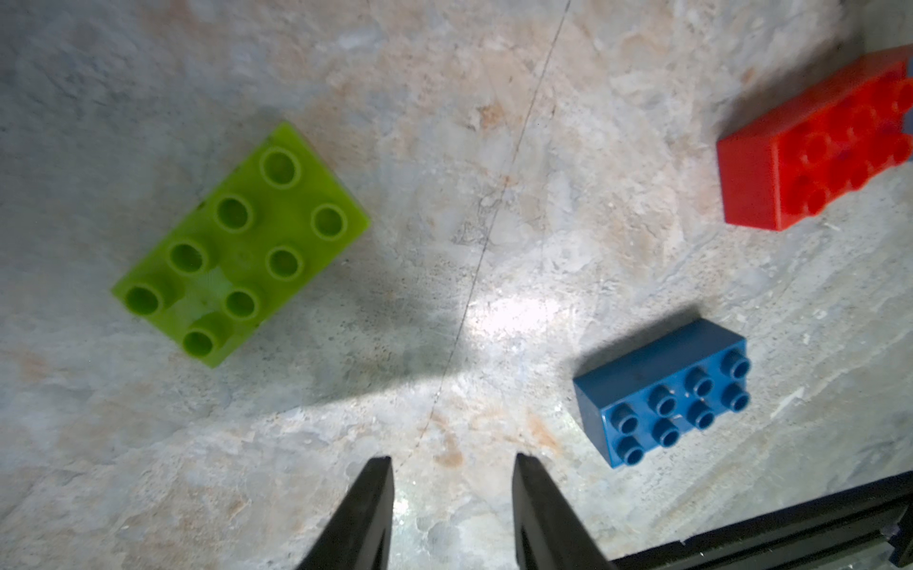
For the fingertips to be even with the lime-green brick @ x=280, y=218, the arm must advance 2.1 cm.
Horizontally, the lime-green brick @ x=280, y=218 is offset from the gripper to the left.
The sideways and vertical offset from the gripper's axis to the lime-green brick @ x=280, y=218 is 4.5 cm left and 6.6 cm up.
